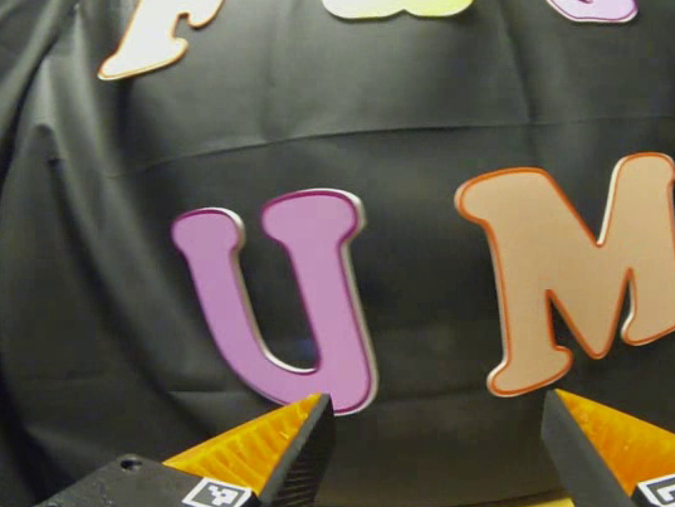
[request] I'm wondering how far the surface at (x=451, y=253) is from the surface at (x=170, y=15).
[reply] Roughly 26.2 in.
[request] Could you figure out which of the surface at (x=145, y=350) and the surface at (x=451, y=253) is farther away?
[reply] the surface at (x=145, y=350)
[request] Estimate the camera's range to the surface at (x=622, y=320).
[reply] The depth is 15.9 in.
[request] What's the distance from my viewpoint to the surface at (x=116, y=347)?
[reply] About 19.8 in from the camera.
